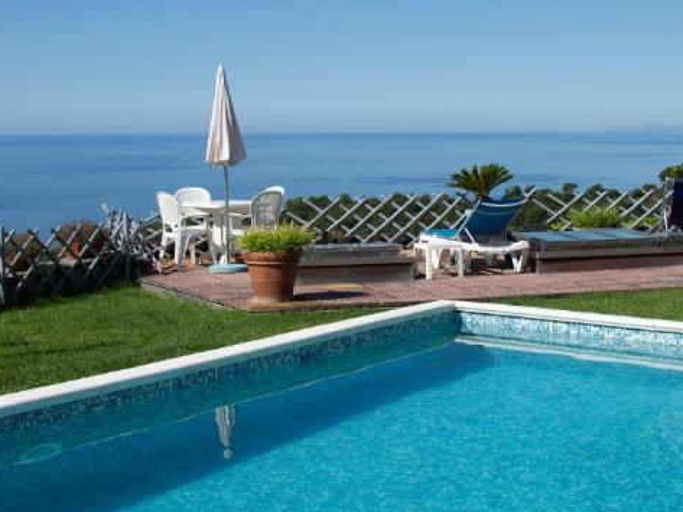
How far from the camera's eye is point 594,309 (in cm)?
781

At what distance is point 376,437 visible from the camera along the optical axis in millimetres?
5190

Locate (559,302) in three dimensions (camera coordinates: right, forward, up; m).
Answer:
(1.89, 8.12, -0.40)

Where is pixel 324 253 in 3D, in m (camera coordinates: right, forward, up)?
(-0.16, 9.25, 0.03)

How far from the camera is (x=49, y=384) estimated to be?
5398 mm

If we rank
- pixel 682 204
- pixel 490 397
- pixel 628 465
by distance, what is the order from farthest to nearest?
pixel 682 204, pixel 490 397, pixel 628 465

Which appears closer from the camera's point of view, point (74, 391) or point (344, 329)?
point (74, 391)

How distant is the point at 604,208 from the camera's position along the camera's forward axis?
12235mm

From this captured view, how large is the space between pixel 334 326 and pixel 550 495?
2.58 m

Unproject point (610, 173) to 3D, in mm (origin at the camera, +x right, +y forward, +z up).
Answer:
(15905, 54952, 4852)

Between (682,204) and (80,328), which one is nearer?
(80,328)

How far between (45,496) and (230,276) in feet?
19.1

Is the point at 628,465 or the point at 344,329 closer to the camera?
the point at 628,465

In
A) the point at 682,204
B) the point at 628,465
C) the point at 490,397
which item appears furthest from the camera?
the point at 682,204

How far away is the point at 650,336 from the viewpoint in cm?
680

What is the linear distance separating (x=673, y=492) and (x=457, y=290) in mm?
4621

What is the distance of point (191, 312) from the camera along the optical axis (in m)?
8.21

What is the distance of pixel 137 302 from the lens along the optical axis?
29.4 feet

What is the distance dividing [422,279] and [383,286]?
67 cm

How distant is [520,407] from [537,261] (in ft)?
14.7

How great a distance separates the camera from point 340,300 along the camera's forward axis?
8259 millimetres

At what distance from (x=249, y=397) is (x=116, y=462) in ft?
3.88

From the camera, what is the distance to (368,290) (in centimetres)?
892
